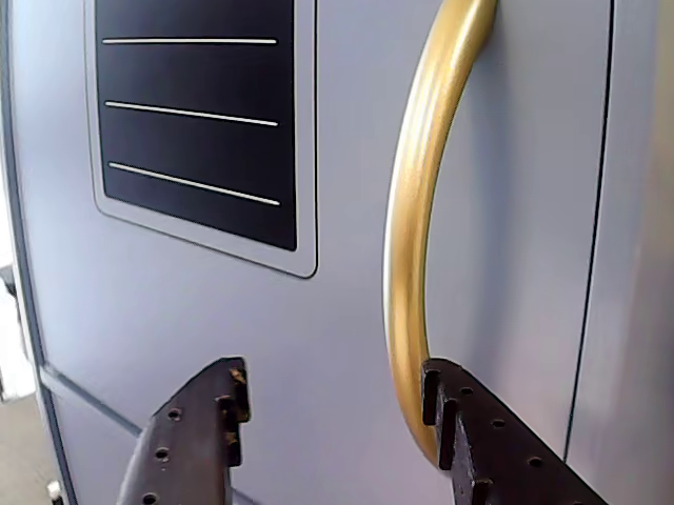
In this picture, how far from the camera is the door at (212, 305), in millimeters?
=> 299 millimetres
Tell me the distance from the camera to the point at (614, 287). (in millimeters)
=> 168 millimetres
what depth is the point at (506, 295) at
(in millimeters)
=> 192 millimetres
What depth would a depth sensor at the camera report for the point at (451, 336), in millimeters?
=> 210 millimetres
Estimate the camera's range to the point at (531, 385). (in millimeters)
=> 194 millimetres
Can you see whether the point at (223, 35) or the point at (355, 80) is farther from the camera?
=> the point at (223, 35)
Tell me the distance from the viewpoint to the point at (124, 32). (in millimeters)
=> 291 millimetres
